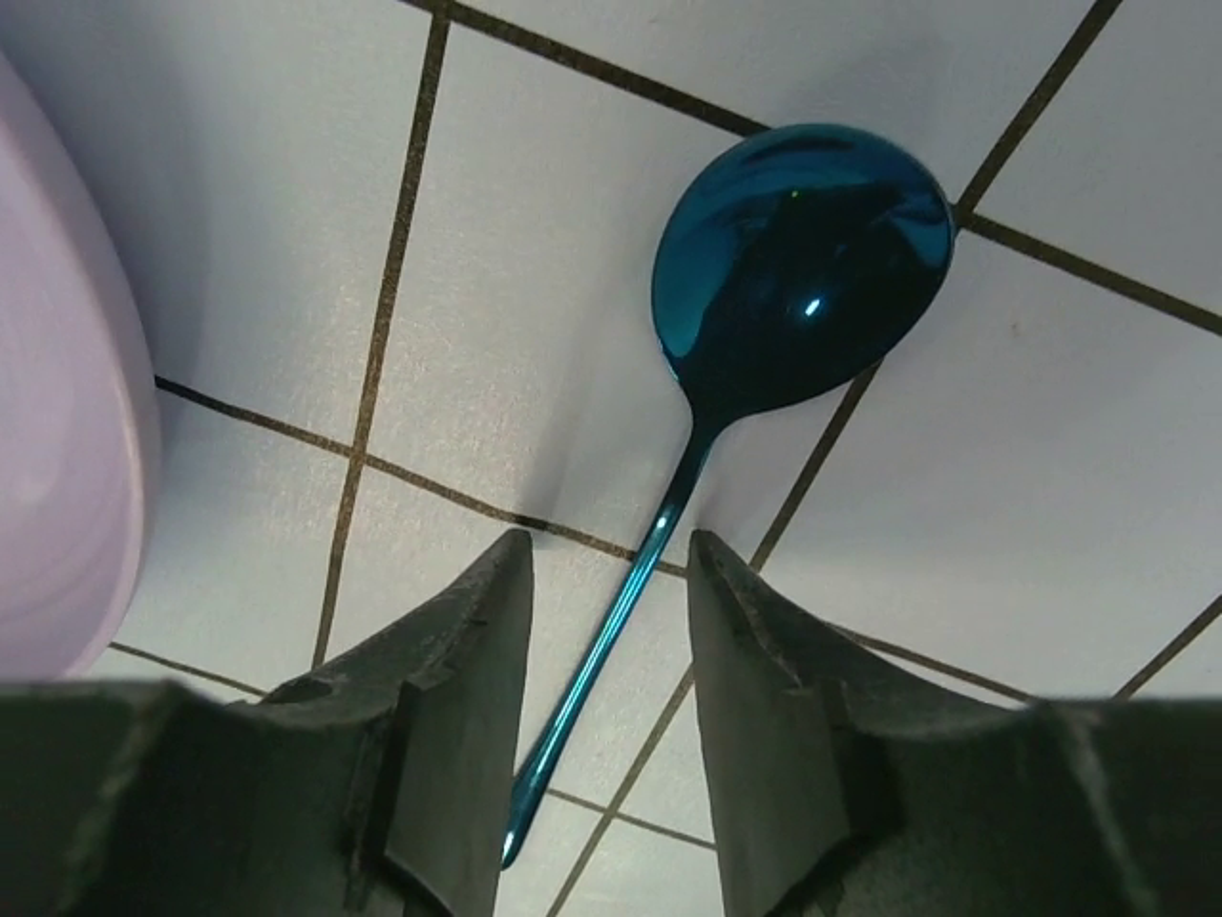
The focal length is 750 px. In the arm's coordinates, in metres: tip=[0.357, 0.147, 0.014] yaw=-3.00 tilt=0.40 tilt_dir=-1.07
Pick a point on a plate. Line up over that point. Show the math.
Plate: pixel (79, 402)
Spot straight below the gripper: (609, 536)
Offset right in the picture: about -0.104 m
Offset up in the picture: about 0.026 m
Picture right, in the arm's axes = (cos(yaw), sin(yaw)) = (cos(-3.00), sin(-3.00)) = (-0.990, -0.141)
Picture up, in the arm's axes = (-sin(yaw), cos(yaw)) = (0.141, -0.990)
Move = offset right * picture right + offset up * picture up = -0.104 * (-0.990, -0.141) + 0.026 * (0.141, -0.990) = (0.107, -0.011) m
Goal = tip + move = (0.357, 0.147) + (0.107, -0.011) = (0.464, 0.136) m
Length of the move = sqrt(0.107^2 + (-0.011)^2) = 0.108 m
Lined up to begin with (within 0.02 m)? 0.108 >= 0.02, so no
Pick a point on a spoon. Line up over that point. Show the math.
Spoon: pixel (804, 253)
Spot straight below the gripper: (609, 536)
Offset right in the picture: about 0.030 m
Offset up in the picture: about 0.062 m
Picture right, in the arm's axes = (cos(yaw), sin(yaw)) = (cos(-3.00), sin(-3.00)) = (-0.990, -0.141)
Picture up, in the arm's axes = (-sin(yaw), cos(yaw)) = (0.141, -0.990)
Move = offset right * picture right + offset up * picture up = 0.030 * (-0.990, -0.141) + 0.062 * (0.141, -0.990) = (-0.021, -0.066) m
Goal = tip + move = (0.357, 0.147) + (-0.021, -0.066) = (0.336, 0.081) m
Length of the move = sqrt((-0.021)^2 + (-0.066)^2) = 0.069 m
Lined up to begin with (within 0.02 m)? 0.069 >= 0.02, so no
